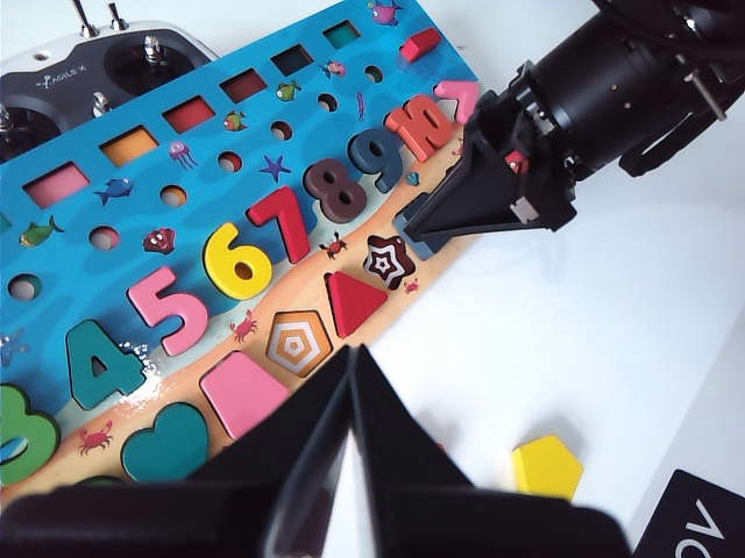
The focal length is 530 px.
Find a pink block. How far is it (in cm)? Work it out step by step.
Location: (242, 390)
Opposite edges: (215, 412), (265, 371)
Size in pixels = sqrt((265 - 215)**2 + (412 - 371)**2) = 65 px
True size ~ 3.2 cm
Distance = focal length * true size / size in pixels = 530 * 3.2 / 65 = 26.1 cm
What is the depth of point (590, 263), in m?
0.384
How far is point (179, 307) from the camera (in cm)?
27.0
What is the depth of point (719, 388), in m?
0.379
